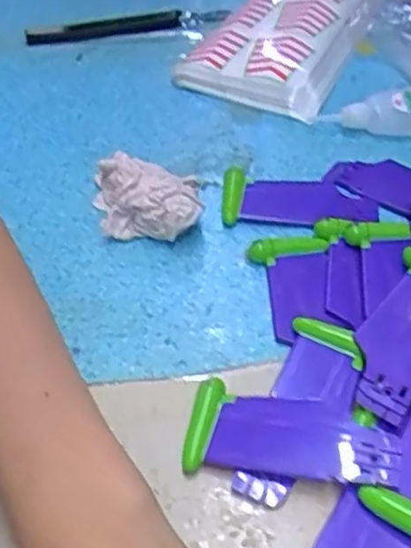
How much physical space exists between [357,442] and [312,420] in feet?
0.071

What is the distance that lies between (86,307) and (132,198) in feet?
0.204

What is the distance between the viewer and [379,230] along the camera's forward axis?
359mm

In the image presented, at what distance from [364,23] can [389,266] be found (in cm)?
23.6

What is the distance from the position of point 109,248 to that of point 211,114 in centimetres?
14.0

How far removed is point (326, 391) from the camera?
30.4cm

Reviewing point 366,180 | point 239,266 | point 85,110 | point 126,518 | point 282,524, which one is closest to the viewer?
point 126,518

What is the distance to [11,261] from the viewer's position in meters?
0.307

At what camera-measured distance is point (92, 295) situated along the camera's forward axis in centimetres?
35.7

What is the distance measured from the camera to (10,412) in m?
0.263

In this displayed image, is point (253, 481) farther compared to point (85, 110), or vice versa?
point (85, 110)

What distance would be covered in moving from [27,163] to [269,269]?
0.173 m

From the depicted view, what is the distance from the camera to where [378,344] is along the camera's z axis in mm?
310

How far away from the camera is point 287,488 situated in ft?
0.918

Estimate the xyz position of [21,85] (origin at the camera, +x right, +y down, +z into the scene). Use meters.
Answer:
(-0.128, -0.131, 0.488)

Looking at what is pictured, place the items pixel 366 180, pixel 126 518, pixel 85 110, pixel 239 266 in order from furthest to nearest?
pixel 85 110 > pixel 366 180 > pixel 239 266 > pixel 126 518

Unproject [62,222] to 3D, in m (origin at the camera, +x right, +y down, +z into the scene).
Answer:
(-0.080, -0.029, 0.393)

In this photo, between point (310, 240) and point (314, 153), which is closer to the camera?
point (310, 240)

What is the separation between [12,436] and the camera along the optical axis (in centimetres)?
25.9

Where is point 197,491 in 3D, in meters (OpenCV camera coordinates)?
(-0.003, 0.090, 0.285)

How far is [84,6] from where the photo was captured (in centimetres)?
55.2

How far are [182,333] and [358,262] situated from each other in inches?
3.83

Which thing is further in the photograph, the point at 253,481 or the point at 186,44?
the point at 186,44
